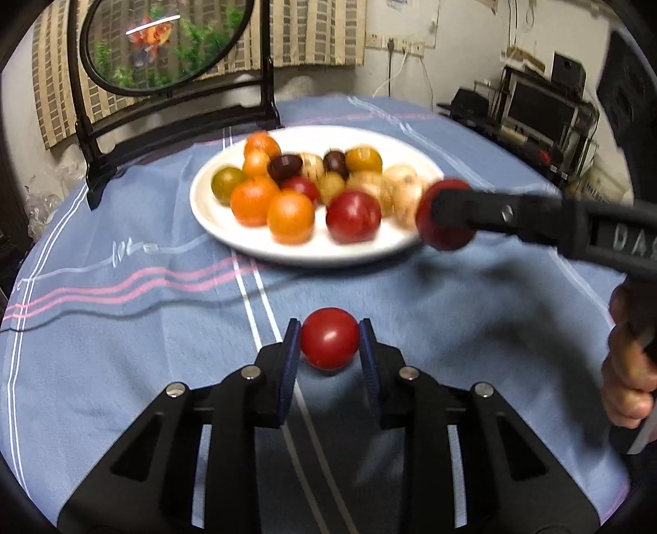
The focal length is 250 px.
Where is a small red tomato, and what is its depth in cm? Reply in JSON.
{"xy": [329, 344], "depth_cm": 11.1}
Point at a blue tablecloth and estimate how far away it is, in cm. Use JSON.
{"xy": [122, 349], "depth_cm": 12.6}
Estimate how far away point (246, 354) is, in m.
0.142
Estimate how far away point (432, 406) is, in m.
0.061
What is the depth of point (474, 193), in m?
0.093
